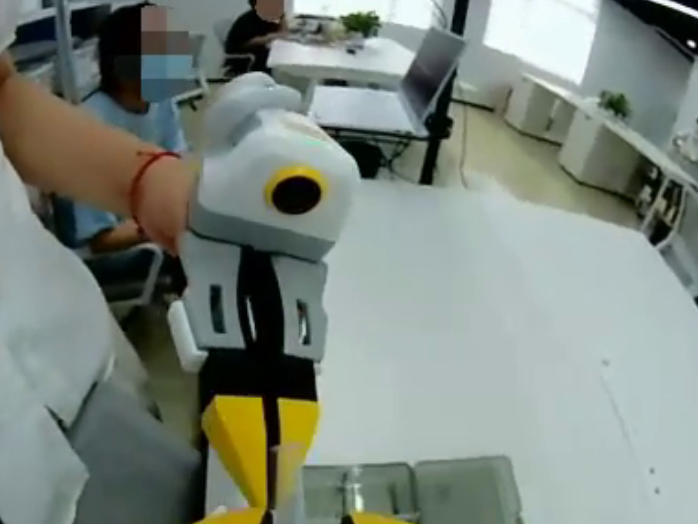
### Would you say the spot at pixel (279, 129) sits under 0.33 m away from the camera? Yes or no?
yes

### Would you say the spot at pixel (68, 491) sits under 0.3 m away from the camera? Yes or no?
yes

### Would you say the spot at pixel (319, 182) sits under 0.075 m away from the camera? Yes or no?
no

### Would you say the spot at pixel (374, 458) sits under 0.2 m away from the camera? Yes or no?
no

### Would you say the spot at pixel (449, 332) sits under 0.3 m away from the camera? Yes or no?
no

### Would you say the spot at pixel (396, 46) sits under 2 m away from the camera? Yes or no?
no

